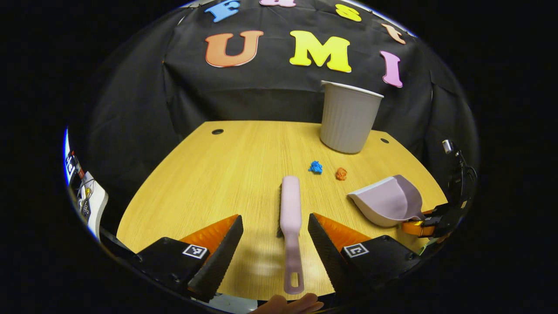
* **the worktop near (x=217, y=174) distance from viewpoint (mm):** 300
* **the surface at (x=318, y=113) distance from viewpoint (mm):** 581
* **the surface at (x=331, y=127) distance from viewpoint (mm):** 377
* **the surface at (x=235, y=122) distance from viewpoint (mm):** 575
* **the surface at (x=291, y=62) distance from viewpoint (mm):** 446
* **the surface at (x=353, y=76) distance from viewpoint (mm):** 476
